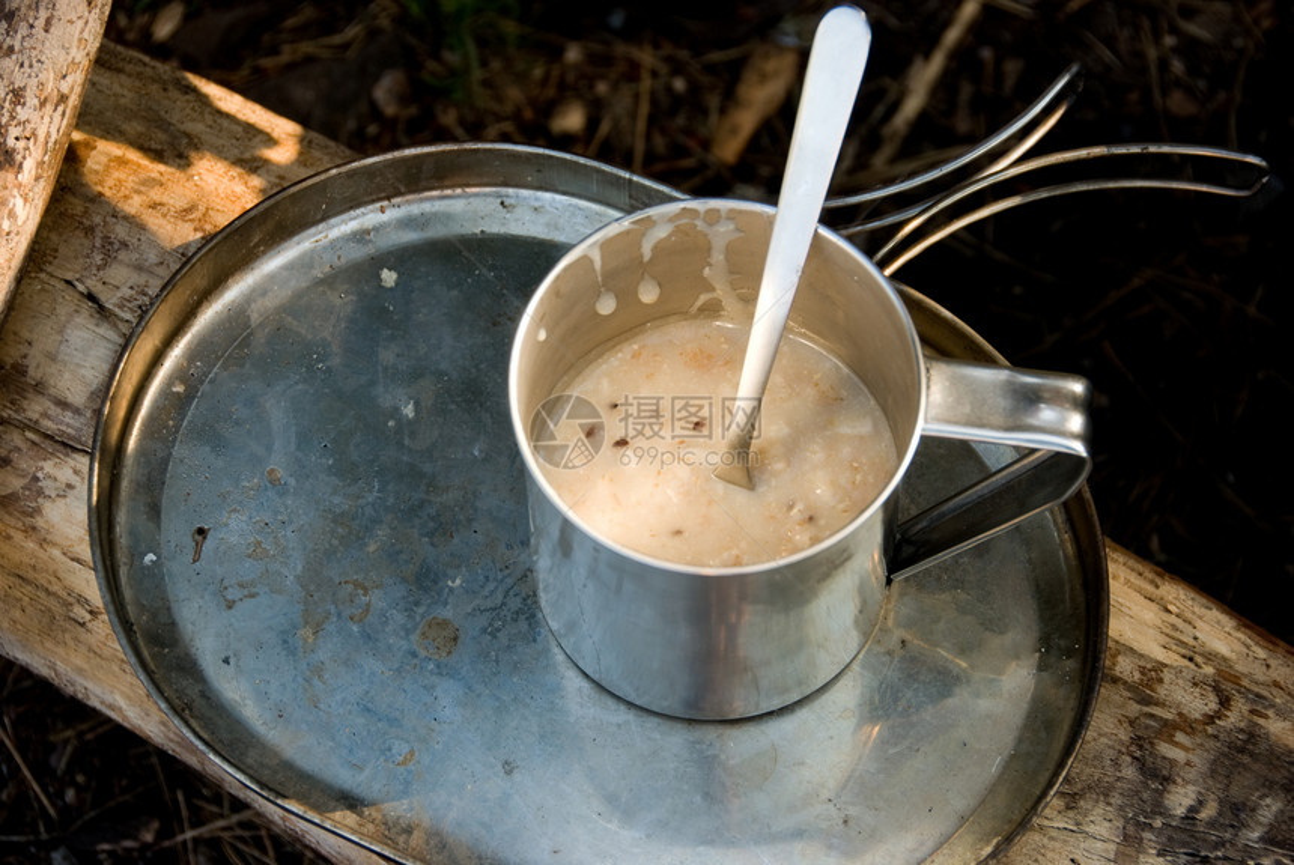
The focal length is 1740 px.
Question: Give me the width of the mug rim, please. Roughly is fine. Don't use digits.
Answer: Nine centimetres

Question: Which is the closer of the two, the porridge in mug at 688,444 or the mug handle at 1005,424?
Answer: The mug handle

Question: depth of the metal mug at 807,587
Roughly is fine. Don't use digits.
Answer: Thirty-six centimetres

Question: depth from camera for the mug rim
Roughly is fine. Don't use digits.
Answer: Thirty-four centimetres

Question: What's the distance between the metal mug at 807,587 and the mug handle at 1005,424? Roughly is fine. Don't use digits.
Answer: Five centimetres

